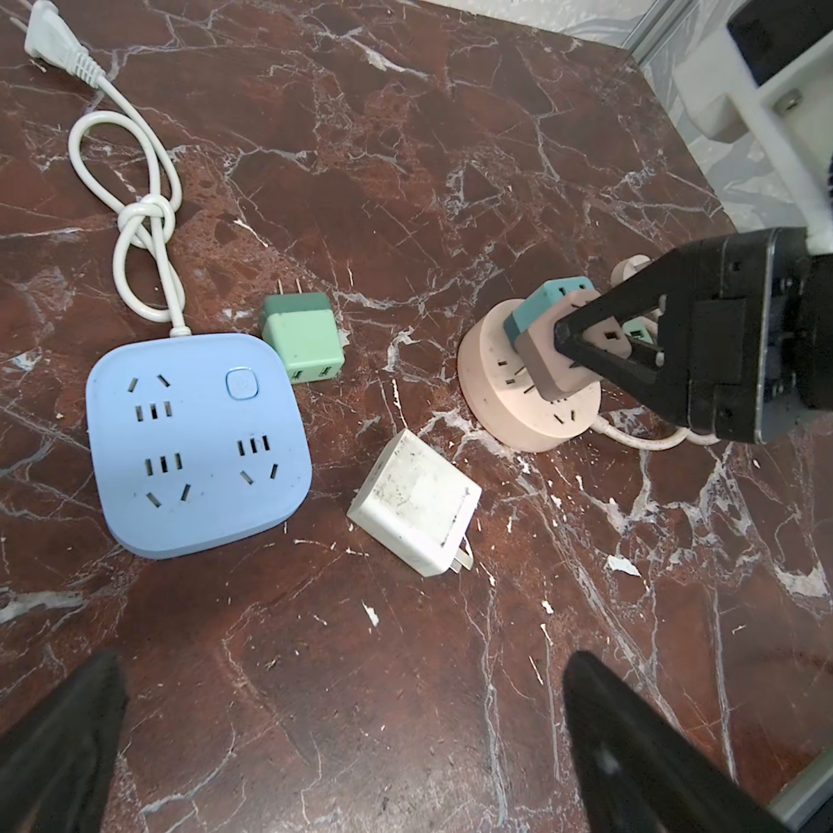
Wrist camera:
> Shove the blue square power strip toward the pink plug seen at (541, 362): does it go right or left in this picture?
right
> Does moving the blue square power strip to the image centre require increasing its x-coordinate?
yes
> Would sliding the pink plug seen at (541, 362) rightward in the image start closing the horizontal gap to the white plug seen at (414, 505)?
no
